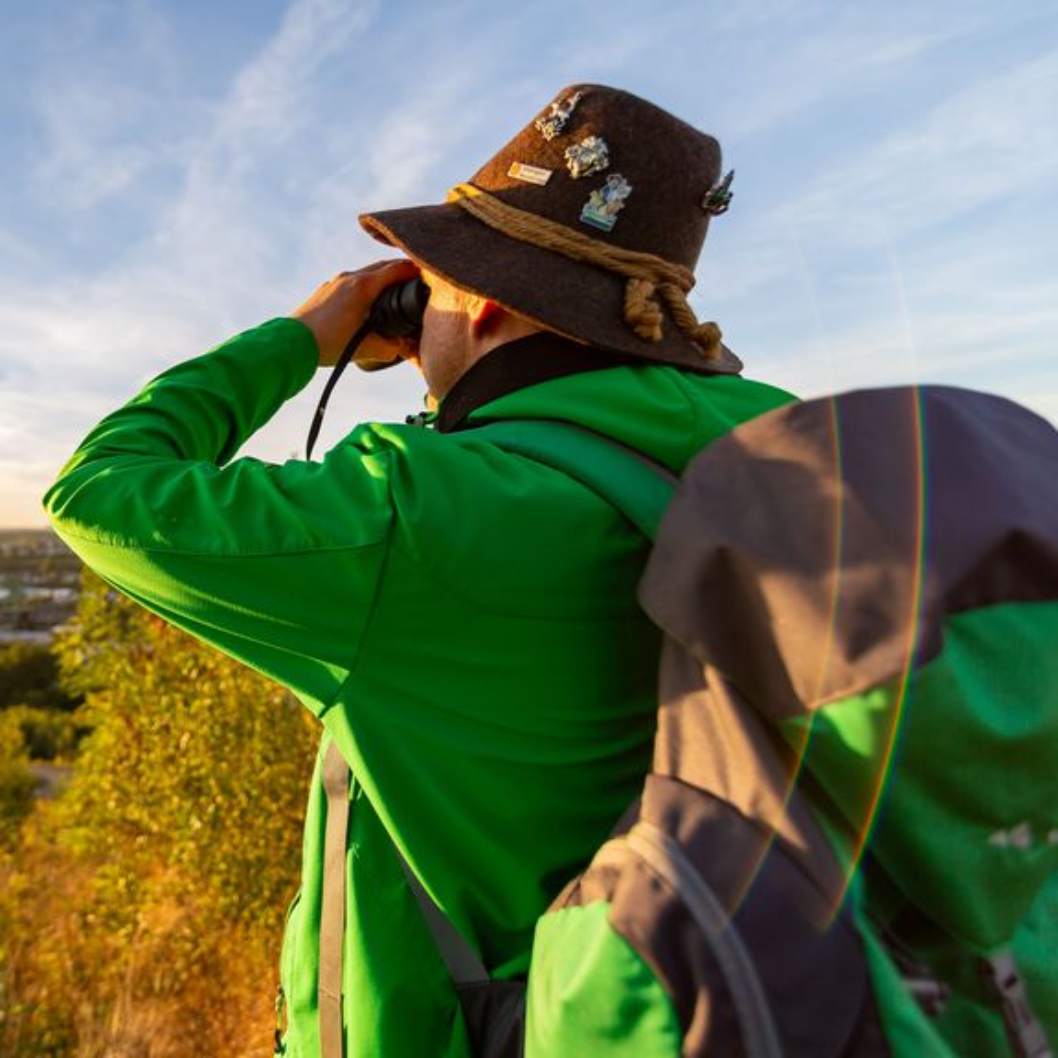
Identify the one closer to the camera: the person wearing green jacket @ (443, 555) or the brown felt hat @ (585, 228).
[A] the brown felt hat [B] the person wearing green jacket
=> B
From this photo, how wide is the brown felt hat @ (585, 228)?
[A] 284mm [B] 132mm [C] 61mm [D] 28mm
=> A
Measured side to side, is the person wearing green jacket @ (443, 555) larger than 1000mm?
[A] No [B] Yes
=> A
